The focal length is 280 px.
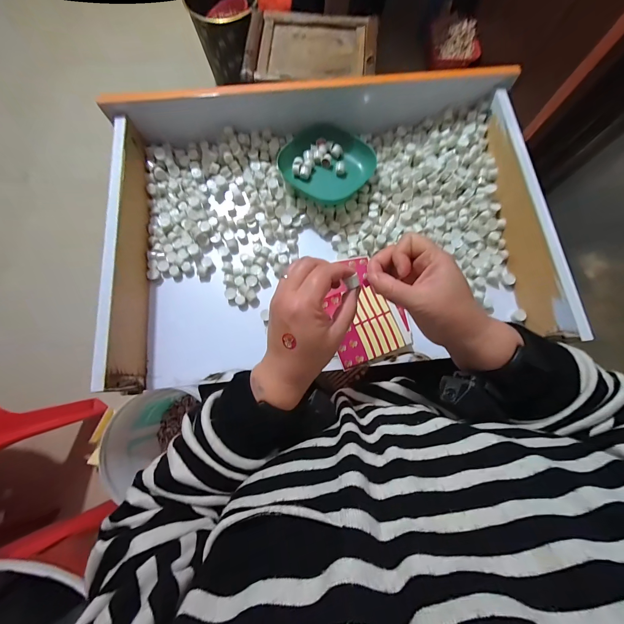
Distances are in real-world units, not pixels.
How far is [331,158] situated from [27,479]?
1262 mm

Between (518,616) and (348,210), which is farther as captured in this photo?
(348,210)

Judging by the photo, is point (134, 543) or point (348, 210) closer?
point (134, 543)

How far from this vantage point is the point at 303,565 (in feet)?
0.535

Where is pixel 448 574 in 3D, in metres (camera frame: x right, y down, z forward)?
(0.074, 0.143, 0.151)

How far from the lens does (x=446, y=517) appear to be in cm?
18.3

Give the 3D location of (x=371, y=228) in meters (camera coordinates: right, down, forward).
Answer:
(0.093, -0.132, 0.435)

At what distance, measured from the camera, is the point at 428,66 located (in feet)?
3.650

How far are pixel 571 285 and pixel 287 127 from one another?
1.566ft

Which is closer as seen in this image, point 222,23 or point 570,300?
point 570,300

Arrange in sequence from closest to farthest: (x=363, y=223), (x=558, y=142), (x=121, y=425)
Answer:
(x=363, y=223)
(x=121, y=425)
(x=558, y=142)

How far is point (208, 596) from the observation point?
0.528 feet

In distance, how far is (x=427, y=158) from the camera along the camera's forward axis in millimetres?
449

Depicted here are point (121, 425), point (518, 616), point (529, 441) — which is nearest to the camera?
point (518, 616)

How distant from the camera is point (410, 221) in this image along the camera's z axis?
1.460 ft

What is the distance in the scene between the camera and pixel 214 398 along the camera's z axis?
27.6cm

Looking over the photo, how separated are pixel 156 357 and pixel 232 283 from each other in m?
0.150

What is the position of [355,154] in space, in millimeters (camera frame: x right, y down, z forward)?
(69, -253, 447)

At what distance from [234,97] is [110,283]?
1.089 ft

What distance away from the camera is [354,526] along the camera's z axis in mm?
171

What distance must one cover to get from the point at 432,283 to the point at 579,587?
0.195 m

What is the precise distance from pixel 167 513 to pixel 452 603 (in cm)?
20.9

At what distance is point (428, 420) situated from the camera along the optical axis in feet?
0.839
